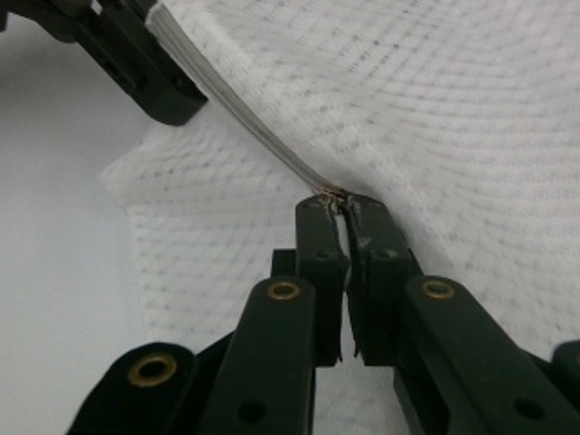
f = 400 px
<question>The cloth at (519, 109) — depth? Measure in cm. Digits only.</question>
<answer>13.6</answer>
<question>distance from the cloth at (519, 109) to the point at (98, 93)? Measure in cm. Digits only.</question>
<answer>20.0</answer>
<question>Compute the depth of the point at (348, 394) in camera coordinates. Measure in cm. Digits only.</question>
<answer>10.0</answer>
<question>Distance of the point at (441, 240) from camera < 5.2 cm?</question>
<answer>no</answer>
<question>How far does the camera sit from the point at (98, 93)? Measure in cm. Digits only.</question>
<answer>21.3</answer>
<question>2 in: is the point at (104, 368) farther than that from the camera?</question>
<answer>yes</answer>
